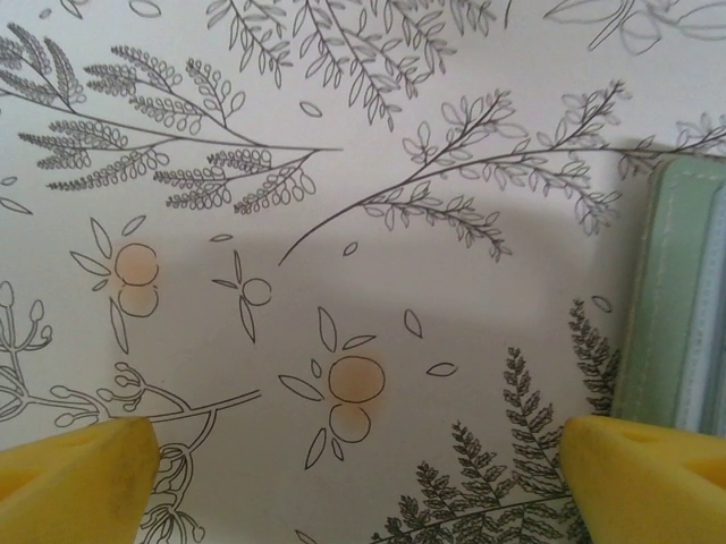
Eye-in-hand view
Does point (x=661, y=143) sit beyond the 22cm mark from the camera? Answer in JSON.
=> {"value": false}
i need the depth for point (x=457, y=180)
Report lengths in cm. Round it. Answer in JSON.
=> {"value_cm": 10}
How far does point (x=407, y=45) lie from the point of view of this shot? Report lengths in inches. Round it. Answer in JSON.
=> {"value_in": 4}
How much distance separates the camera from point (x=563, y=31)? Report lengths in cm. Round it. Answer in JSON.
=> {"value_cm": 10}
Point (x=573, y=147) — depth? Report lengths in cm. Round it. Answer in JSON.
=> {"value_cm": 10}
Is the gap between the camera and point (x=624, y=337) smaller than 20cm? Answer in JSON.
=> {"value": true}
